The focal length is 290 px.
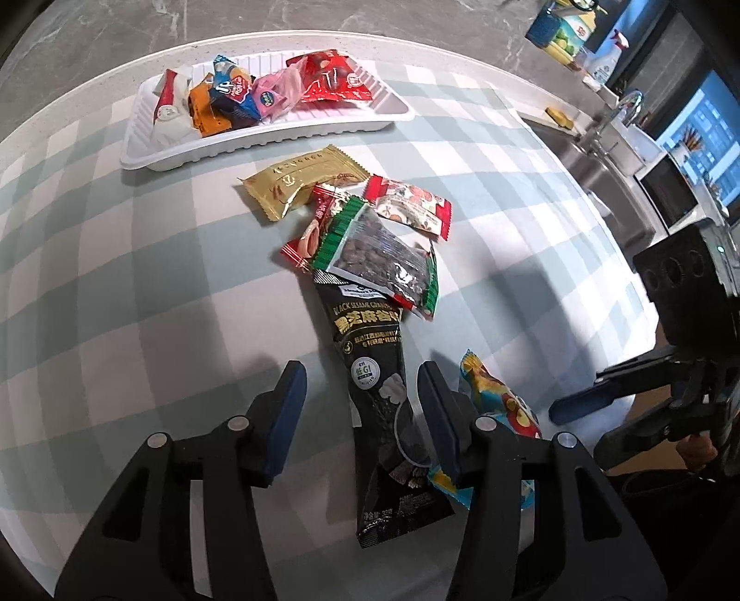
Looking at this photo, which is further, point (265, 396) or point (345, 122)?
point (345, 122)

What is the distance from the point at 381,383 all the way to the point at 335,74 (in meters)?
0.286

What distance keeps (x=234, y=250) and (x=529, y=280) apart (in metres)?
0.245

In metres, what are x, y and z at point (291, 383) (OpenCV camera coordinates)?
(-0.026, 0.032, 0.101)

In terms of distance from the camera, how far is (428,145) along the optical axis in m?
0.274

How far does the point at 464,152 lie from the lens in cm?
28.8

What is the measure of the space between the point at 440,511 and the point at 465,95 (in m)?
0.544

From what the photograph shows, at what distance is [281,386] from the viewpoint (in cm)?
9.8

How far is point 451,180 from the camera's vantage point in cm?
25.5

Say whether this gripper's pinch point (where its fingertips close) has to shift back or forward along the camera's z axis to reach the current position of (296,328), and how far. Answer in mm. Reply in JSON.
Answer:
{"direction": "forward", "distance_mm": 32}

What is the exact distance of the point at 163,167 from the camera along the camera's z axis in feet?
0.570

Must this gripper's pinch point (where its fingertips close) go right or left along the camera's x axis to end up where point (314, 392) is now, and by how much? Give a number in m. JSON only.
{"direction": "left", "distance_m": 0.026}

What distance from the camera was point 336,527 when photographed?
12.1 cm

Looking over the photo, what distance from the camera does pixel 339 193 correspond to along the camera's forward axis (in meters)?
0.190

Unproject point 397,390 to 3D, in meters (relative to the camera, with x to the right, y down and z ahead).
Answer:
(0.016, 0.042, 0.124)

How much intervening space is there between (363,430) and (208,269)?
132mm

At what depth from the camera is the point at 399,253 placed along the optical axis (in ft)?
0.565

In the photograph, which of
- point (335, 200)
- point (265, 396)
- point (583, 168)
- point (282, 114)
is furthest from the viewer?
point (583, 168)

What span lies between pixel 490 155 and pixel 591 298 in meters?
0.216

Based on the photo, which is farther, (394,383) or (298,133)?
(298,133)

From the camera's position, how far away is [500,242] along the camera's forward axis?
23.8 centimetres

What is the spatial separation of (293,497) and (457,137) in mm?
387

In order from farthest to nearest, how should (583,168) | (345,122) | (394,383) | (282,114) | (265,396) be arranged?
(583,168), (282,114), (345,122), (394,383), (265,396)

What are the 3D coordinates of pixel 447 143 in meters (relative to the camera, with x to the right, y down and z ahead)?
(0.101, -0.179, 0.288)

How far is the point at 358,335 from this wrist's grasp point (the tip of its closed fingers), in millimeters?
19

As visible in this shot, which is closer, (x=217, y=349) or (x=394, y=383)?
(x=394, y=383)

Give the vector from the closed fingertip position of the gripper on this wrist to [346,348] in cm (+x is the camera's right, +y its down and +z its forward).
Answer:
(-0.7, -1.0, 0.9)
